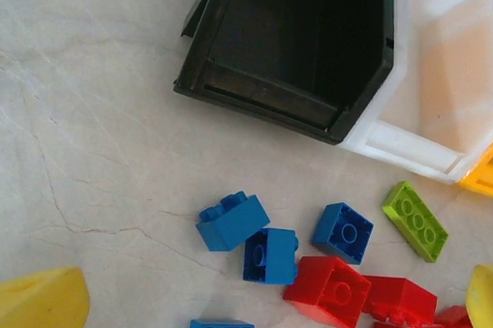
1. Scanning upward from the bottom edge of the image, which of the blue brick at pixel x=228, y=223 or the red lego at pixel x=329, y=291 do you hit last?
the blue brick
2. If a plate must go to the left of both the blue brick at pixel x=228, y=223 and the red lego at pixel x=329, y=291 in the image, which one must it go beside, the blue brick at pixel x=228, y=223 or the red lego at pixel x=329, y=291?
the blue brick
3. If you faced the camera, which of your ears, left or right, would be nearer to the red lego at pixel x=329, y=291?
left
